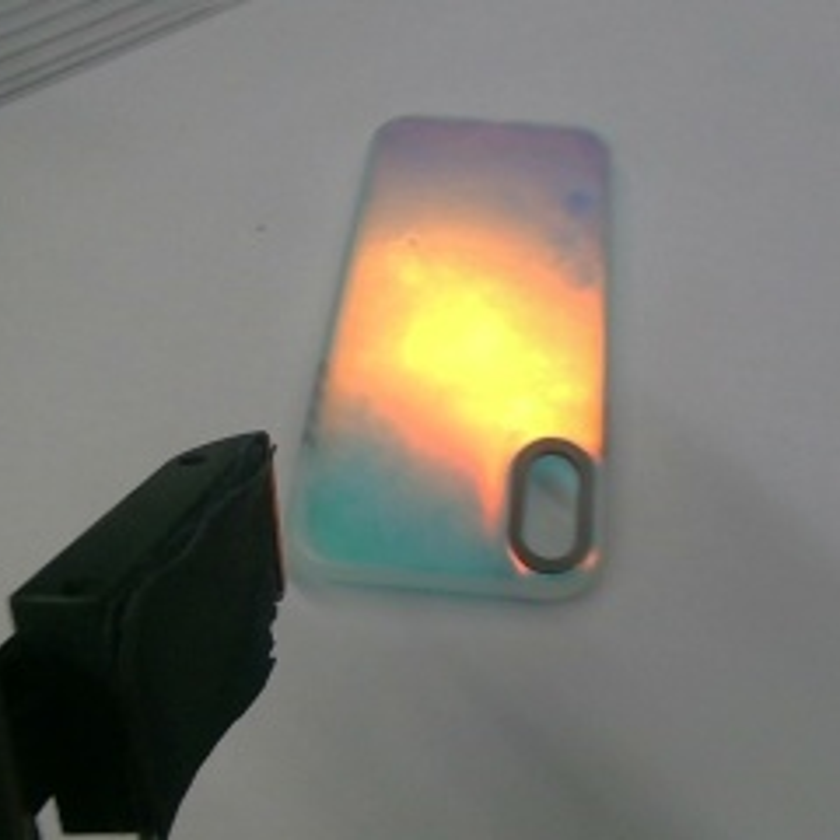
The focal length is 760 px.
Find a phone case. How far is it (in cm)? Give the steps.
Pixel: (453, 446)
Edges: (330, 346), (602, 367)
Size in pixels = sqrt((602 - 330)**2 + (367 - 346)**2) = 273 px
Real size ~ 7.3 cm
Distance = focal length * real size / size in pixels = 760 * 7.3 / 273 = 20.3 cm
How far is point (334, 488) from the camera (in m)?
0.186
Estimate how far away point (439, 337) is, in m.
0.206
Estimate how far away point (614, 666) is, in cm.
17.0
